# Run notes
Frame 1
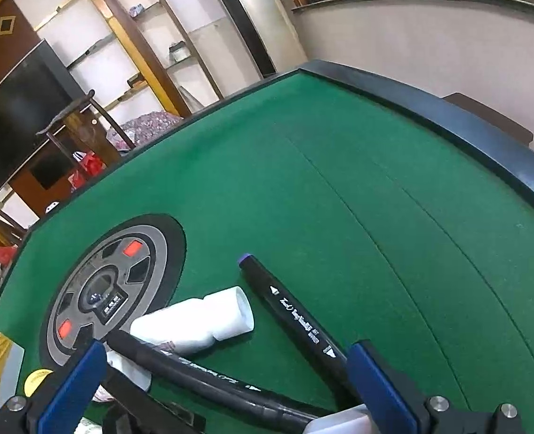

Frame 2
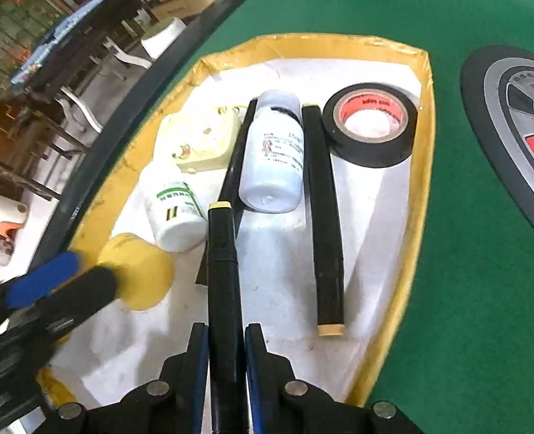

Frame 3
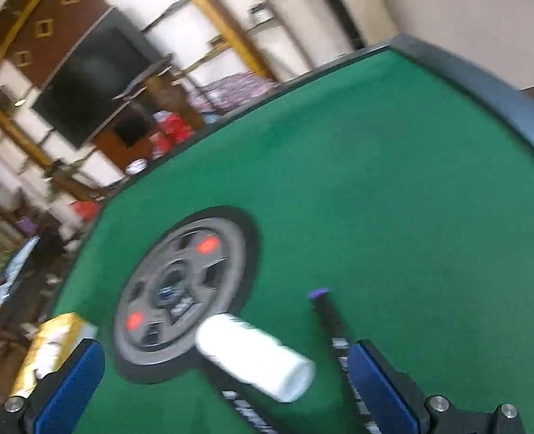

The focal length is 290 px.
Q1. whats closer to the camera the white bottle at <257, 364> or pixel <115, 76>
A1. The white bottle at <257, 364>.

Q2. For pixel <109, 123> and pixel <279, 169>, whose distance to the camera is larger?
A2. Pixel <109, 123> is further away.

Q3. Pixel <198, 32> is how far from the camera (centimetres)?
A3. Approximately 176cm.

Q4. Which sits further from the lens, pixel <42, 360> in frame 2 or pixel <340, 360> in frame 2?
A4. Pixel <340, 360> in frame 2 is farther.

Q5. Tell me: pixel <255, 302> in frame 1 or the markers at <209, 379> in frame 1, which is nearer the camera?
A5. The markers at <209, 379> in frame 1 is in front.

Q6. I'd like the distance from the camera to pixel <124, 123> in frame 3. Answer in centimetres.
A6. It's roughly 217cm from the lens.

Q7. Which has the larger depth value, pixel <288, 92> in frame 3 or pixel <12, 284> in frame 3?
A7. Farther: pixel <12, 284> in frame 3

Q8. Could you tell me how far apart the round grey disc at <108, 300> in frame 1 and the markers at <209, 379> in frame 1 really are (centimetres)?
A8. About 18cm.

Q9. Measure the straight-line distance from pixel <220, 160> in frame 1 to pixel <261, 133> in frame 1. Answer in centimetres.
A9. 7cm or so.

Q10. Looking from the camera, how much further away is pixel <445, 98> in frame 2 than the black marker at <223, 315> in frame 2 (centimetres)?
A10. 6cm behind.

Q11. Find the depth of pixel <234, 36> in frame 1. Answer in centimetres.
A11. About 184cm from the camera.

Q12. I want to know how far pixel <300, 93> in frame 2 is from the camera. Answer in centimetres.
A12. Estimated at 18cm.

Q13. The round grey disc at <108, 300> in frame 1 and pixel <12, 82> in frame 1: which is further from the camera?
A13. Farther: pixel <12, 82> in frame 1

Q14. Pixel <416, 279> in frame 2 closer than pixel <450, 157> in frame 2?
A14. yep

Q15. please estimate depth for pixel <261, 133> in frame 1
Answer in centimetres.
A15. 39cm.

